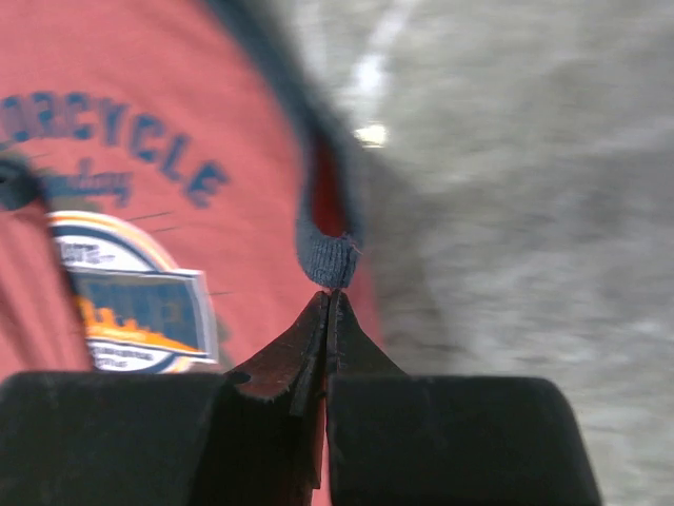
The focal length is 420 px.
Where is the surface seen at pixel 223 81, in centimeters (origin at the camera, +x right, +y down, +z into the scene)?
(-6.1, -8.5, 20.7)

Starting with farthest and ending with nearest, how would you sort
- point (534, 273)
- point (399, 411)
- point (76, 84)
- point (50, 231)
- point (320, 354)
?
point (50, 231) > point (76, 84) > point (534, 273) > point (320, 354) > point (399, 411)

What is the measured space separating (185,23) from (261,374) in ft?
0.650

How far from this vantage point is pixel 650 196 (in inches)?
6.61

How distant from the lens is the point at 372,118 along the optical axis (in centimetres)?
19.2

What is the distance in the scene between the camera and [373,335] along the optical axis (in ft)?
0.733

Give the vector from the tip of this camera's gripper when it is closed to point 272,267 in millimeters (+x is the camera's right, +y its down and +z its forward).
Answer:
(-35, -9, 81)

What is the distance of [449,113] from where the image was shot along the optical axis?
182 millimetres

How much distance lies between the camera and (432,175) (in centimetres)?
19.2

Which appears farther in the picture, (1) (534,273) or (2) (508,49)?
(1) (534,273)

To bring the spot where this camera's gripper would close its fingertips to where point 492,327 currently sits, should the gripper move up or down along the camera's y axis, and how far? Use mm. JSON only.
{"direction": "down", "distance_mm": 19}

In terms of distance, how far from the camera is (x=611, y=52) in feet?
0.520

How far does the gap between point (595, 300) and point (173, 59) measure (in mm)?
237

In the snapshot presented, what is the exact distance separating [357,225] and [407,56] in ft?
0.264

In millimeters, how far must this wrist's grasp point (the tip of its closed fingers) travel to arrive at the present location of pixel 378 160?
80

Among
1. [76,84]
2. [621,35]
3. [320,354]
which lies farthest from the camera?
[76,84]

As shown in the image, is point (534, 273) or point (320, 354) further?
point (534, 273)

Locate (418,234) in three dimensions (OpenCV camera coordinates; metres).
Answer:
(0.035, -0.008, 0.201)

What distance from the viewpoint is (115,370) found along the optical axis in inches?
11.45

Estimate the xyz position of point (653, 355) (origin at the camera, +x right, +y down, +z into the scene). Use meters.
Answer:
(0.139, 0.047, 0.185)

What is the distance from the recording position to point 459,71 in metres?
0.176

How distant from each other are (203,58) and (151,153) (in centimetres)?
6.2

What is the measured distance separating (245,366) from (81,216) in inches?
9.15

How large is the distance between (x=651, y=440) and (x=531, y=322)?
8.0 centimetres

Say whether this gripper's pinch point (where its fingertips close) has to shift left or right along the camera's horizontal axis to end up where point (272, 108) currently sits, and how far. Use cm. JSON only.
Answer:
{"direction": "left", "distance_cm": 3.1}

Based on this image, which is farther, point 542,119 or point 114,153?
point 114,153

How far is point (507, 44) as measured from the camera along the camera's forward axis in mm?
168
